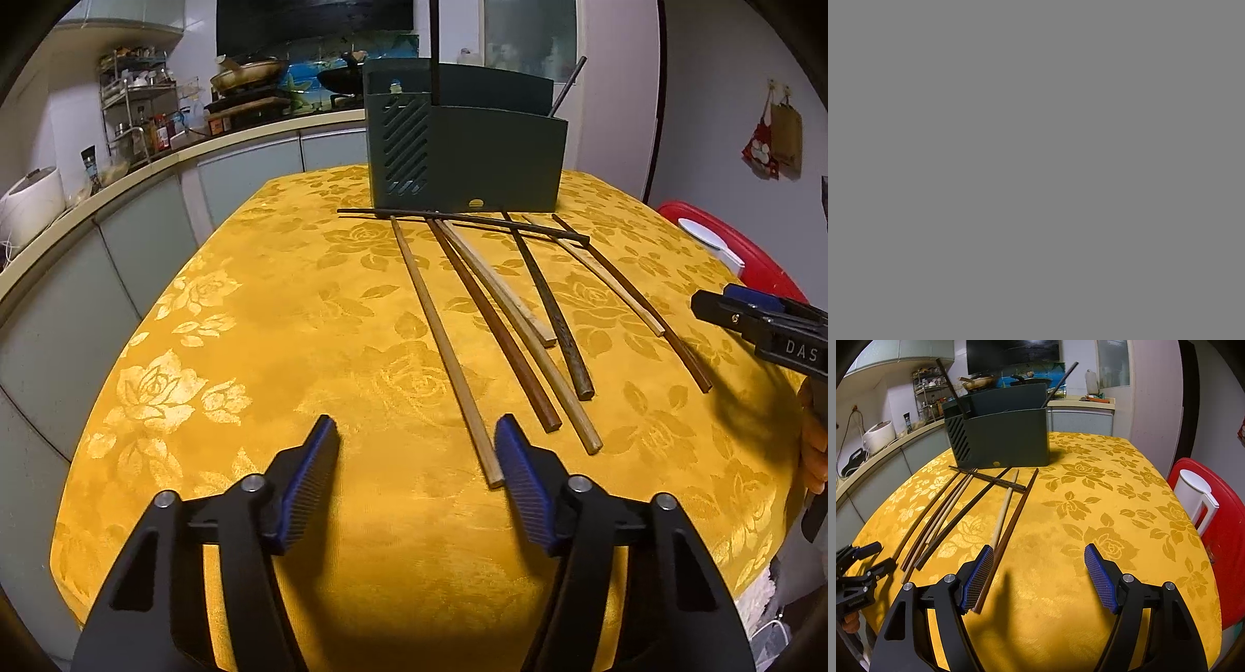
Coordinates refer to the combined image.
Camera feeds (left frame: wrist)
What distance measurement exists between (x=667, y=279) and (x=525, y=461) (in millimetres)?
261

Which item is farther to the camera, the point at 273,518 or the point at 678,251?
the point at 678,251

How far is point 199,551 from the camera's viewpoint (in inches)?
2.27

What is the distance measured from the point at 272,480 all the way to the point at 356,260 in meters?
0.188

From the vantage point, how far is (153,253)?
25.90 inches

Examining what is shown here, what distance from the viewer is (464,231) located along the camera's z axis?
0.273 m

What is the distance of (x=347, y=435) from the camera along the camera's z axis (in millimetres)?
125

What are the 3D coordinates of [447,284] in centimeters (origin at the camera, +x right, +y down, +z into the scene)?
(2.3, -3.9, 20.7)

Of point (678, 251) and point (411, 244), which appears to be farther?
point (678, 251)

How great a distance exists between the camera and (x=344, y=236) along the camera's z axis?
0.884 ft

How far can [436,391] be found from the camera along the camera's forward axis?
0.142 metres

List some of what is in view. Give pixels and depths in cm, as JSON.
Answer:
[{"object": "yellow tablecloth", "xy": [290, 320], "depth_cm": 18.2}, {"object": "green utensil holder", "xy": [497, 160], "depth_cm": 27.3}]

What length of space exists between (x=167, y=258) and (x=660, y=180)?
2656 millimetres

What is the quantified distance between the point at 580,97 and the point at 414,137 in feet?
2.329

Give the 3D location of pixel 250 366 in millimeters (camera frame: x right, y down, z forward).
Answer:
(-87, 12, 154)

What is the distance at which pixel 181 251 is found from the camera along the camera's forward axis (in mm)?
818

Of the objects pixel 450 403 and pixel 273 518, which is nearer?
pixel 273 518

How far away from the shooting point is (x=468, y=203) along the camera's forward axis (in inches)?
11.95
